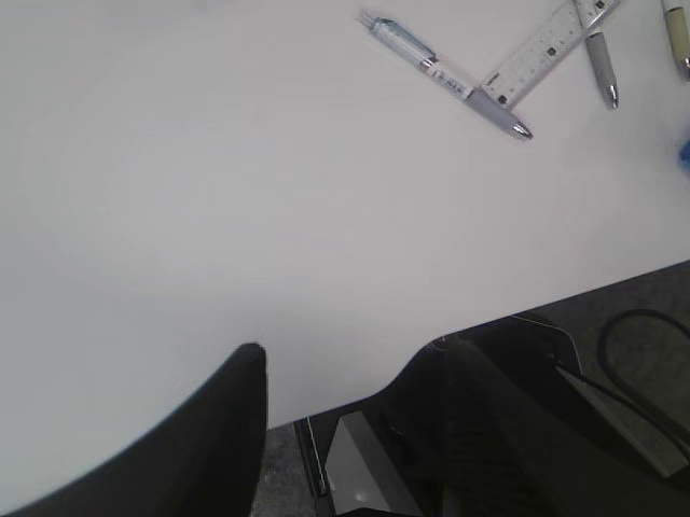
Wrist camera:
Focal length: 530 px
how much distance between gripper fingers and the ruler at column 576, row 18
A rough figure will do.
0.37 meters
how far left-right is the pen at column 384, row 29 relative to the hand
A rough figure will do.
0.02 meters to the right
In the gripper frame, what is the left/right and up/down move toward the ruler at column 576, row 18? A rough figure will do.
0.16 meters to the right, 0.08 meters up
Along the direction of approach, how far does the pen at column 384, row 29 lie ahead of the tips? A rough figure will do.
0.30 meters
